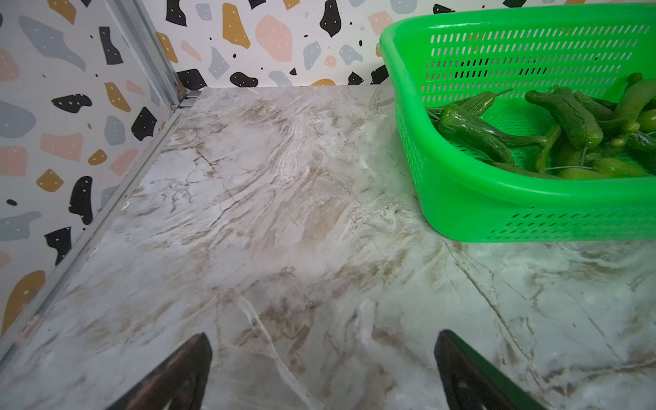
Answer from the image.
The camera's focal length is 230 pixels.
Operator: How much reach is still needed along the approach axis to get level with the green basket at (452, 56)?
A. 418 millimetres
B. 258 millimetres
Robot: B
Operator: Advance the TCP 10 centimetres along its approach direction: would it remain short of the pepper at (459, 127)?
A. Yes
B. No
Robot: A
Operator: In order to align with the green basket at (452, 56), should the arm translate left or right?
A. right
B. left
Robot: A
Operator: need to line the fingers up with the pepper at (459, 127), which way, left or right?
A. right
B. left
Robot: A
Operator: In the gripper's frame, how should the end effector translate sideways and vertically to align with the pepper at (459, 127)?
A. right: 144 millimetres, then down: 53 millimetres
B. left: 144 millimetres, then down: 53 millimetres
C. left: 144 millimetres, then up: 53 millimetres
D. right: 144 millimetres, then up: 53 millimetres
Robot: D
